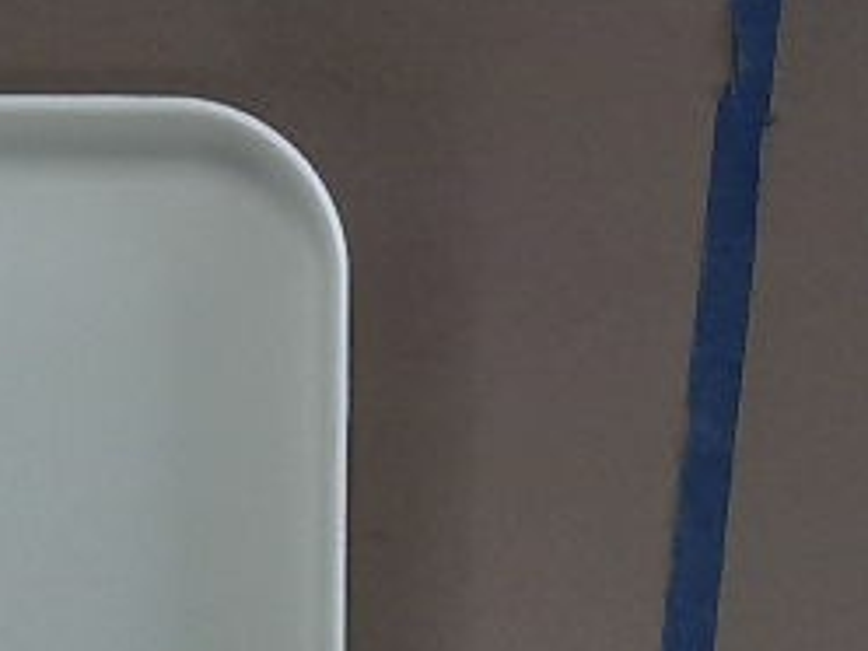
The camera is 12.4 in above the tabletop.
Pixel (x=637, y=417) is 0.0 in above the tabletop.
